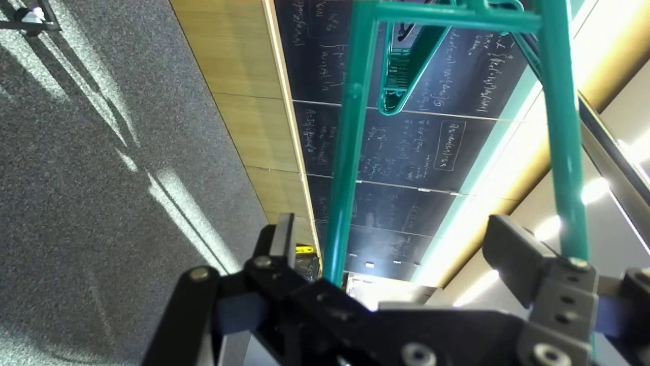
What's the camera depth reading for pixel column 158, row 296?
8.0 ft
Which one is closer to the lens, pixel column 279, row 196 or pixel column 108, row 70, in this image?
pixel column 108, row 70
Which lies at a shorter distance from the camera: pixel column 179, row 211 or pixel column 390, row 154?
pixel column 179, row 211
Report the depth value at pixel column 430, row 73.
7.4 ft
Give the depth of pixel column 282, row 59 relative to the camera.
7.8 ft
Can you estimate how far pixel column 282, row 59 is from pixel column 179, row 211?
4.3 ft
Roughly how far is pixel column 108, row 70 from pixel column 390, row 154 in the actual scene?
7.0 ft
